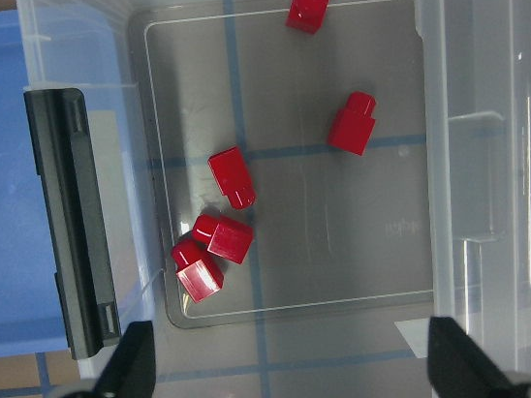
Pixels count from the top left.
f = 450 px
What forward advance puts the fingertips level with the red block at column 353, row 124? about 266 millimetres
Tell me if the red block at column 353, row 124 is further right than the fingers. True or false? true
